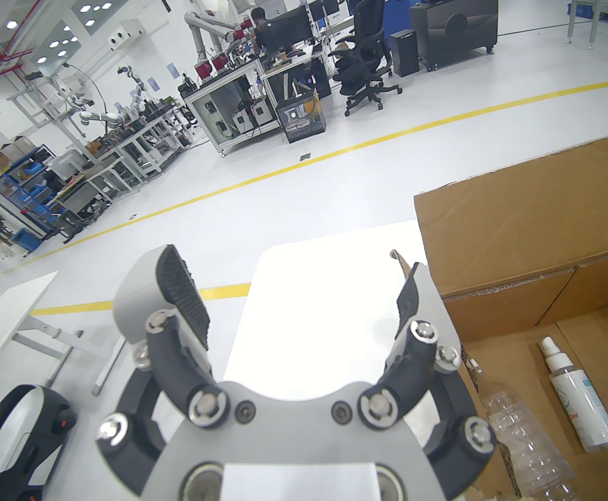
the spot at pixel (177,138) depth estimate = 467.4 cm
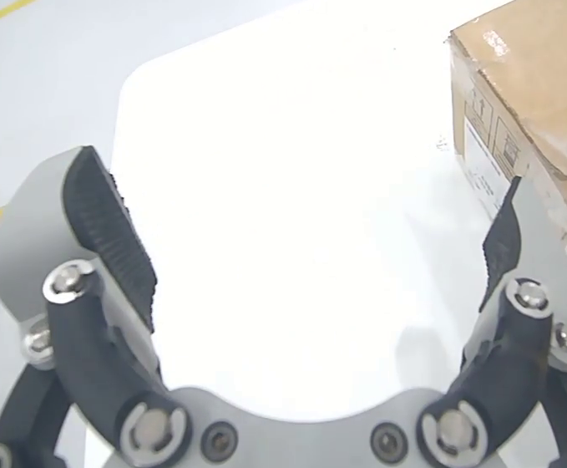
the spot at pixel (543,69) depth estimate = 19.9 cm
